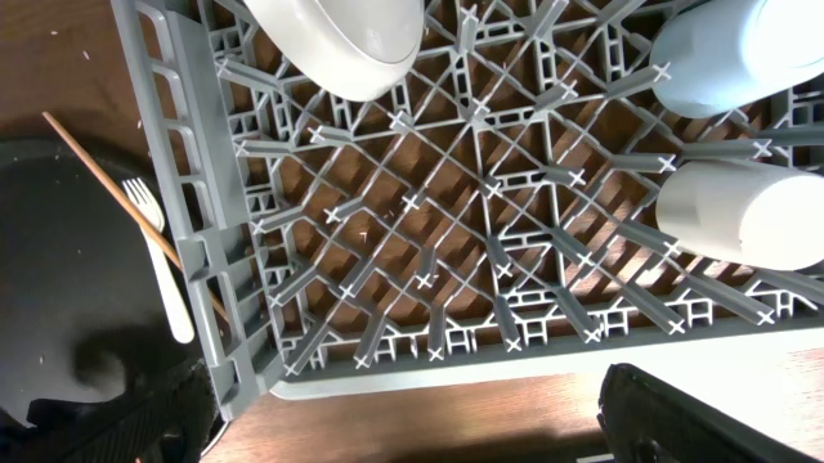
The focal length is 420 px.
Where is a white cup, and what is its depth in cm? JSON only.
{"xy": [746, 211], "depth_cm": 24.0}
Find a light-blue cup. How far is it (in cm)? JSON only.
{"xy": [734, 52], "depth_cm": 23.0}
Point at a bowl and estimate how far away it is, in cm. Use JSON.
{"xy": [334, 37], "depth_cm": 19.7}
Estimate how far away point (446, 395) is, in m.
0.399
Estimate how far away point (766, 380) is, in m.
0.364
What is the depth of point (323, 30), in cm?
19.2
